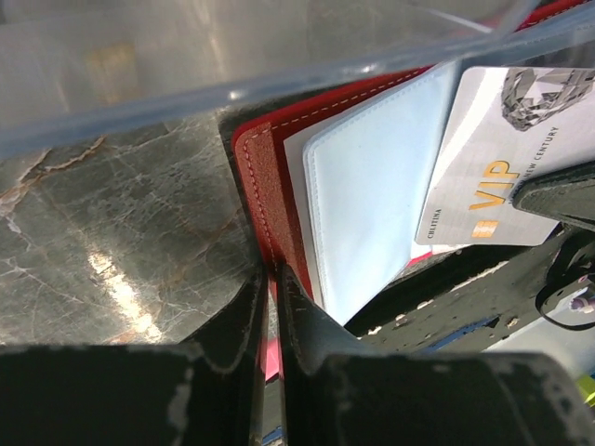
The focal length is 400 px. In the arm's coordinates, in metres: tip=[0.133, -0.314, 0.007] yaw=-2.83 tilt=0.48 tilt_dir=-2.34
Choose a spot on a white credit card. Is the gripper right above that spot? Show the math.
White credit card: pixel (540, 120)
Where the gripper would land: (268, 269)
Gap right in the picture ≈ 0.085 m
Gap up in the picture ≈ 0.055 m
Picture right, in the arm's axes = (cos(yaw), sin(yaw)) = (cos(-2.83), sin(-2.83)) = (-0.952, -0.307)
Picture up, in the arm's axes = (-sin(yaw), cos(yaw)) = (0.307, -0.952)
Move = gap right × picture right + gap up × picture up = 0.085 × (-0.952, -0.307) + 0.055 × (0.307, -0.952) = (-0.064, -0.078) m
Target = tip + move = (0.133, -0.314) + (-0.064, -0.078) = (0.069, -0.392) m
Distance to move = √((-0.064)² + (-0.078)²) = 0.101 m
Lined up (within 0.02 m)? 0.101 ≥ 0.02, so no
